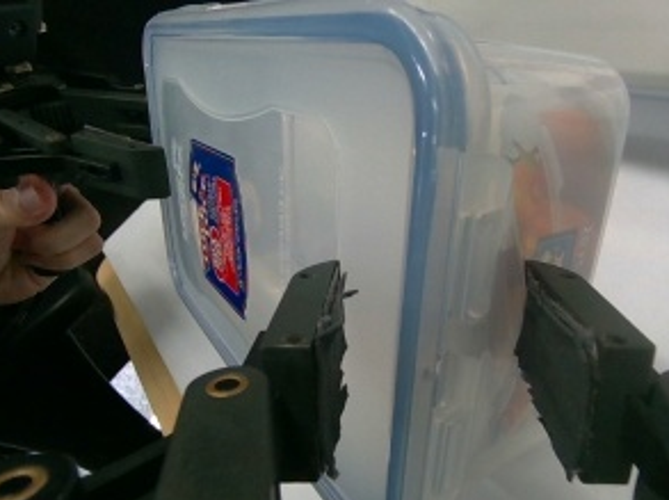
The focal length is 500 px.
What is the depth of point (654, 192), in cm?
20.9
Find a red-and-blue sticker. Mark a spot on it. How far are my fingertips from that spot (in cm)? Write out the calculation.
Where the fingertips would meet: at (428, 302), depth ≈ 11.2 cm
Red-and-blue sticker: at (218, 224), depth ≈ 21.2 cm
Ahead = object depth - fingertip depth = 21.2 - 11.2 = 10.0 cm
Right of the fingertips ≈ -8.2 cm
Down from the fingertips ≈ -2.7 cm
Distance = √(ahead² + right² + down²) = √(10.0² + (-8.2)² + (-2.7)²) = 13.2 cm
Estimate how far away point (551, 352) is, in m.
0.086
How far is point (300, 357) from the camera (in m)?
0.072
